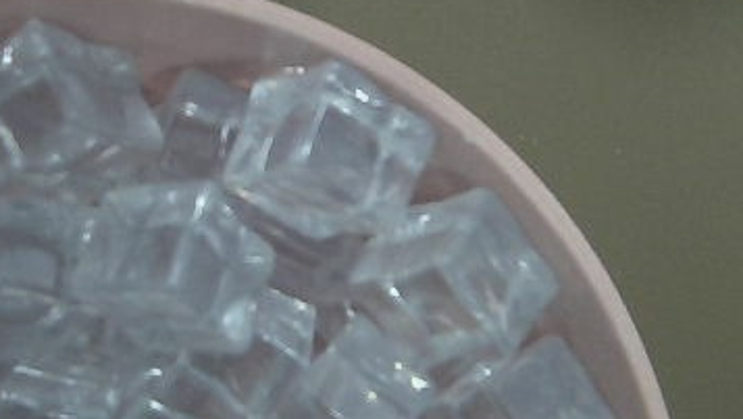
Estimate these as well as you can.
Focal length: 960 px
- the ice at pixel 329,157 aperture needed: 1.1 in
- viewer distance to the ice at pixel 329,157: 5.9 in
